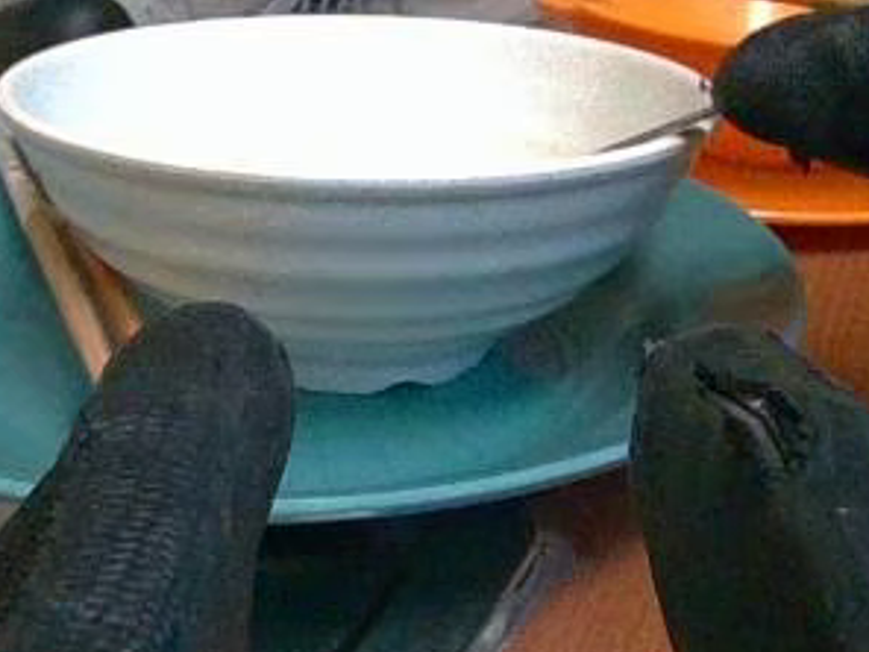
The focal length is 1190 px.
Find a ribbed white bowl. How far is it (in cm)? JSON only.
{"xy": [459, 142], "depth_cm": 33.4}
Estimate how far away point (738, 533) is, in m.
0.077
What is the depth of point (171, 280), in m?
0.234
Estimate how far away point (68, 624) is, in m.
0.061
